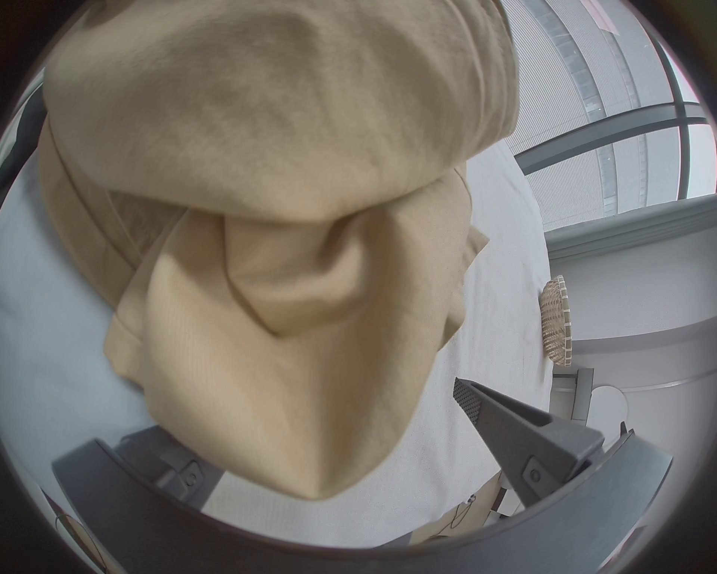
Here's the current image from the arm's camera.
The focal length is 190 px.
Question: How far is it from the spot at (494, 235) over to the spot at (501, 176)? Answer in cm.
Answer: ~27 centimetres

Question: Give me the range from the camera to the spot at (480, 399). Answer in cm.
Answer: ~7 centimetres

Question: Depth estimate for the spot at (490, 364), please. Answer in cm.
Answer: ~21 centimetres

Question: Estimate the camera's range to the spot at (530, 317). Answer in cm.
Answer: ~35 centimetres

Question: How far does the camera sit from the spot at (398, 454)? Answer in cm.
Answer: ~11 centimetres

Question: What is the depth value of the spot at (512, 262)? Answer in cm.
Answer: ~30 centimetres

